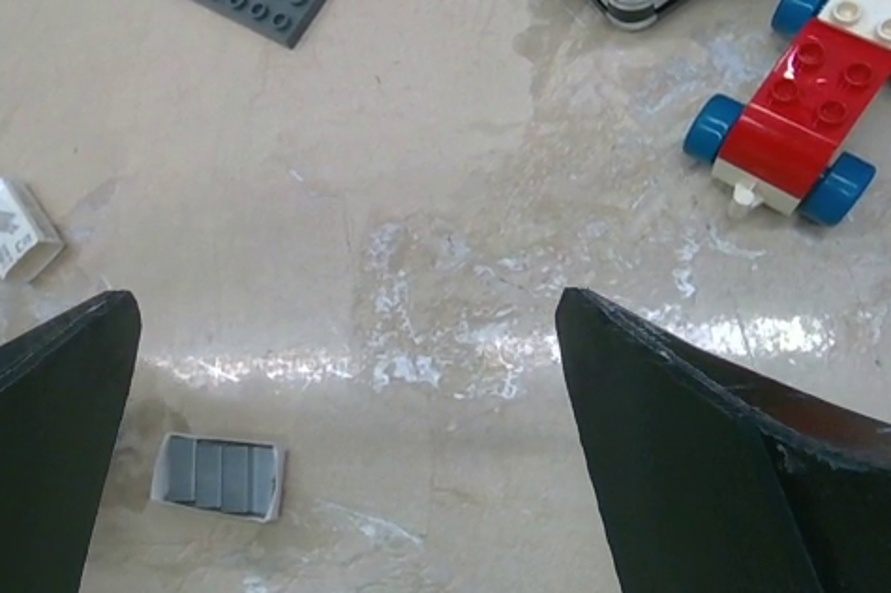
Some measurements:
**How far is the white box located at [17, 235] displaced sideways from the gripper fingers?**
Around 17.5 centimeters to the left.

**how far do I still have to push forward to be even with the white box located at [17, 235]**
15.9 centimeters more.

